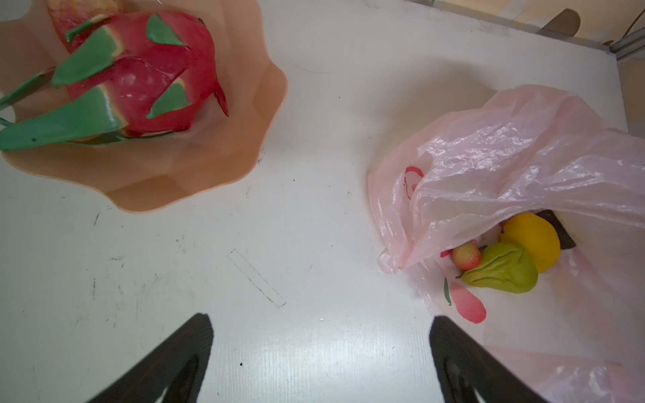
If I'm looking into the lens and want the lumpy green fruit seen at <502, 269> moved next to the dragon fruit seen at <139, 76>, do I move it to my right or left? Right
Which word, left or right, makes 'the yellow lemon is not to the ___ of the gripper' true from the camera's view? Left
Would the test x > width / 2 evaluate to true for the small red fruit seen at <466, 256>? Yes
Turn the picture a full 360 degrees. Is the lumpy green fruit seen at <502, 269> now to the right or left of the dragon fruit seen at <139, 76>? Right
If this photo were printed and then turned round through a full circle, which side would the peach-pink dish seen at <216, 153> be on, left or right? Left
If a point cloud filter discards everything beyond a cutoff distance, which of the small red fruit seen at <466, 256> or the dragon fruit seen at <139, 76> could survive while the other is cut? The dragon fruit
